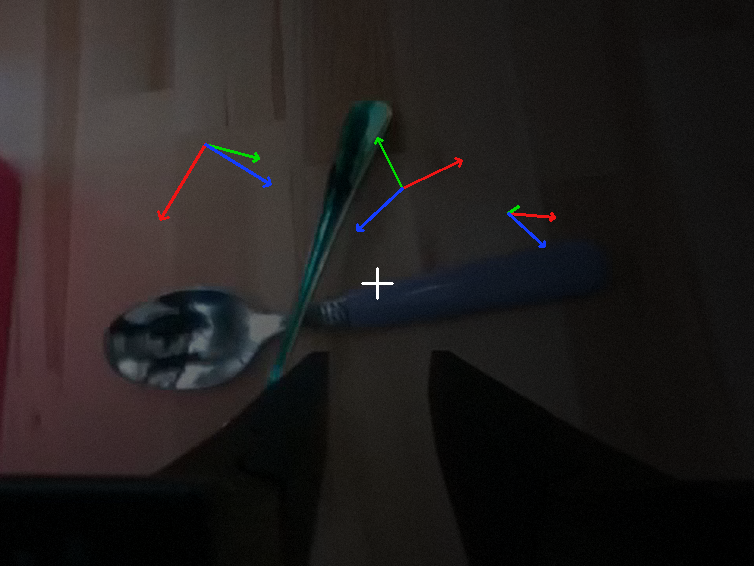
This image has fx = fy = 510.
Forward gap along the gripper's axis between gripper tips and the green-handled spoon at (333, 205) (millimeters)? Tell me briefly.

Around 82 mm to go.

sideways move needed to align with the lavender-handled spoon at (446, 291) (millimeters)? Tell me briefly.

Approximately 24 mm to the right.

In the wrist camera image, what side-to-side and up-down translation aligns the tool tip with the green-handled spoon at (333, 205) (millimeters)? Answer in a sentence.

Translate 12 mm to the left and 21 mm up.

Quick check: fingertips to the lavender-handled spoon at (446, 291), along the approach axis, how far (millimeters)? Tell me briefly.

57 mm from the fingertips.

